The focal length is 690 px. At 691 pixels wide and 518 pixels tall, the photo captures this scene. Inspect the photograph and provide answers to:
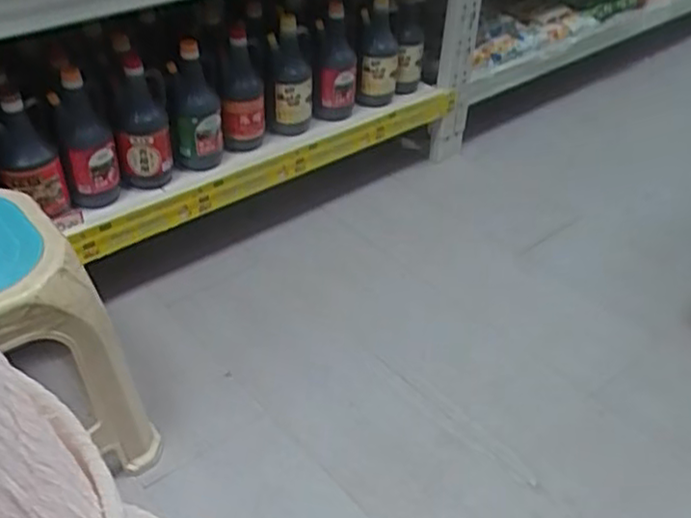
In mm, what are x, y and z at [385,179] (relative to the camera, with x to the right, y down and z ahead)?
(85, -167, 1461)

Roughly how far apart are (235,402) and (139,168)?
0.418m

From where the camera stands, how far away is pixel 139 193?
1158 millimetres

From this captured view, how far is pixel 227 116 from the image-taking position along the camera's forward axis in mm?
1213

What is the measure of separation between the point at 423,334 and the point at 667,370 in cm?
39.2

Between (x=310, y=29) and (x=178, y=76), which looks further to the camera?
(x=310, y=29)

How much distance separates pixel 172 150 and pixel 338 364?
46.0cm

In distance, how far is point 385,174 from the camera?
4.822ft

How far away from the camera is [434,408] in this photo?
1.028 m

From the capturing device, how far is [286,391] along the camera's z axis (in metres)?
1.061

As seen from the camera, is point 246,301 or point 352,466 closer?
point 352,466

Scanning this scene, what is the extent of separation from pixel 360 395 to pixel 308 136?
504 millimetres

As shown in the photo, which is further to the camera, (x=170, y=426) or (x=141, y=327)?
(x=141, y=327)

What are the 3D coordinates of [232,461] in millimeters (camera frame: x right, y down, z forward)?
(-154, 277, 947)

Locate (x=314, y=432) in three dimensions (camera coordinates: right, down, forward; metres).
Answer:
(-0.045, 0.253, 1.009)

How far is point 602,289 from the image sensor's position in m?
1.292

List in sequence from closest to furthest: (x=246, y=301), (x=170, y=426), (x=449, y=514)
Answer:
(x=449, y=514), (x=170, y=426), (x=246, y=301)

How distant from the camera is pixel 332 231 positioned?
4.517 feet

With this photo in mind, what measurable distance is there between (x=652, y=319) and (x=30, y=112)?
3.586 ft

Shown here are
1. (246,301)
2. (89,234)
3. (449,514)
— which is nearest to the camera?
(449,514)

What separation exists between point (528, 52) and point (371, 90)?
48.1 cm

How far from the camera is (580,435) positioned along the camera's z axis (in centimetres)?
98.7

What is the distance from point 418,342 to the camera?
1.149 metres
